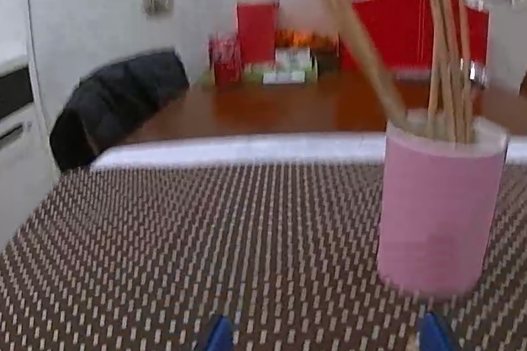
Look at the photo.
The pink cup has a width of 0.075 metres.
